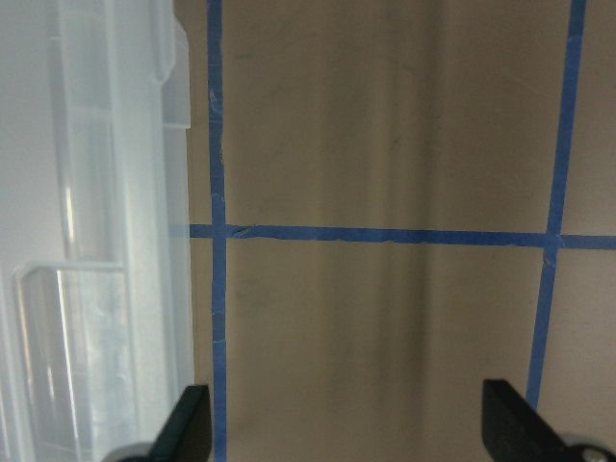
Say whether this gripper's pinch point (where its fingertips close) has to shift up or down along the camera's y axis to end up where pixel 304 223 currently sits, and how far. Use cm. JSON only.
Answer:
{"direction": "up", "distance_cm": 6.3}

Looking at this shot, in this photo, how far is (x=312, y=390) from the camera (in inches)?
13.58

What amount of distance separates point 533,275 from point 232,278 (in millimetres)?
219

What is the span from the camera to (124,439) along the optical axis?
0.806 ft

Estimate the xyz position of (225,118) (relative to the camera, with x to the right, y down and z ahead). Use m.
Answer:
(-0.058, -0.078, 0.310)

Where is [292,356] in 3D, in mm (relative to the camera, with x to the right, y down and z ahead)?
(-14, 96, 340)

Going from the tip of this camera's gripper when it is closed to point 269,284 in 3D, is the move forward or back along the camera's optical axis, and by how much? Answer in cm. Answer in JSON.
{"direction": "forward", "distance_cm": 17.1}

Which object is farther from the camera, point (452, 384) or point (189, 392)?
point (452, 384)

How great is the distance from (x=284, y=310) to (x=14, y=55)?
25.8 cm

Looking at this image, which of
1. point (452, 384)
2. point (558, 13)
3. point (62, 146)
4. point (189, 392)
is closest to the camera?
point (189, 392)

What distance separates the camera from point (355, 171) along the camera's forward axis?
0.314 m

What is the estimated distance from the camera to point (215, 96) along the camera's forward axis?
30.8cm

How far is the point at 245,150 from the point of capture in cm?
31.4

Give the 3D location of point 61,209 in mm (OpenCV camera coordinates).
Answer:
(-178, -15, 319)

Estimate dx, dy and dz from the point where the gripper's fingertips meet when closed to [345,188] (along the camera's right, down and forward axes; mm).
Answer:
(13, -88, 156)

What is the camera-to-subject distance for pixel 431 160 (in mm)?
312

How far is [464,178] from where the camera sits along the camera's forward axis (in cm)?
31.3

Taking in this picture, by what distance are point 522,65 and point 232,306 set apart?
0.263 m

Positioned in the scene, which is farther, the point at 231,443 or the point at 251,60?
the point at 231,443

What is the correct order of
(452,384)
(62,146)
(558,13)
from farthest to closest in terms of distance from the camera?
(452,384) > (62,146) > (558,13)

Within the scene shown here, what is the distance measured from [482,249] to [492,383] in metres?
0.197

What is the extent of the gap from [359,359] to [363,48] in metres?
0.223

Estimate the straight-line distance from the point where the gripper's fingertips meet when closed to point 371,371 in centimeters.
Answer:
19.0

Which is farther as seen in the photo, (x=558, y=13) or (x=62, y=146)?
(x=62, y=146)

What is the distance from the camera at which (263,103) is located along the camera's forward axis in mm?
308

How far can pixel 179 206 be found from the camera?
32.0cm

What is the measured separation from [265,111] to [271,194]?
0.190ft
